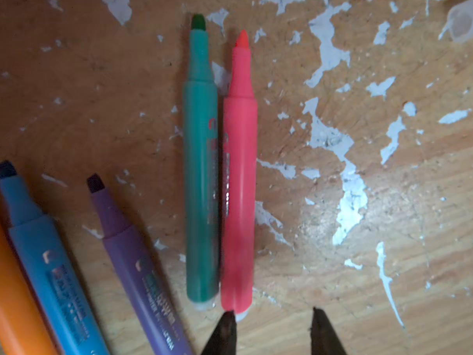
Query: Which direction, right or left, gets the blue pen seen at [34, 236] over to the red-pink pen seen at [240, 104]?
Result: Right
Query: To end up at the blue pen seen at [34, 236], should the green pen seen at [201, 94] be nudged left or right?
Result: Left
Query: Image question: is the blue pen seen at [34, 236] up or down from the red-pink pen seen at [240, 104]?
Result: Down
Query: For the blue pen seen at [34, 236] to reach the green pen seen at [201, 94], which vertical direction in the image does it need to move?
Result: Up
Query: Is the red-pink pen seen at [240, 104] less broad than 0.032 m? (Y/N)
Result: Y
